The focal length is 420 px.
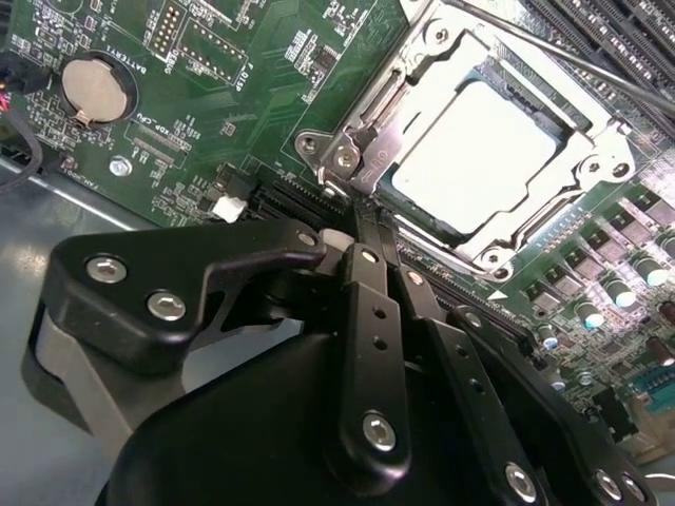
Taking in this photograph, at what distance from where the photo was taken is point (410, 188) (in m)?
0.143

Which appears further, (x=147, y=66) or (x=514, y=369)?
(x=147, y=66)

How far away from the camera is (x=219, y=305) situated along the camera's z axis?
9.3cm

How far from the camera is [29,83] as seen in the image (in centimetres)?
12.7

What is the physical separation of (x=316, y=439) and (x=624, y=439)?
0.643ft

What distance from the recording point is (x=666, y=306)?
0.577 ft

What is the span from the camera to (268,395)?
0.225ft

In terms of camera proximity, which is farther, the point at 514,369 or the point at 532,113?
the point at 532,113

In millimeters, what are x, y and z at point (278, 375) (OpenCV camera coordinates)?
(-10, 22, 73)

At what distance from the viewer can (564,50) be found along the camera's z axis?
4.88 inches

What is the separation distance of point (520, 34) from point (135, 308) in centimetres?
12.5

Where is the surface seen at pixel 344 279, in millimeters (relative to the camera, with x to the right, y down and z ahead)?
(2, 7, 105)

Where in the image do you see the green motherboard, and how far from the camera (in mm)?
[264, 95], 136 mm

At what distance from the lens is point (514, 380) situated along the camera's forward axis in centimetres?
10.1

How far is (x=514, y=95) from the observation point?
13.0 centimetres

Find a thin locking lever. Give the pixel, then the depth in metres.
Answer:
[590,65], 0.126 metres

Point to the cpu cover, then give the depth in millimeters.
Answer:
(417, 84), 126 millimeters

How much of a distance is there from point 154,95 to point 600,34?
0.138 meters

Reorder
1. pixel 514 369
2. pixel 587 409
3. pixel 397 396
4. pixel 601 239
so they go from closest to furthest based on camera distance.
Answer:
1. pixel 397 396
2. pixel 514 369
3. pixel 601 239
4. pixel 587 409

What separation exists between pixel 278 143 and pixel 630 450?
213mm
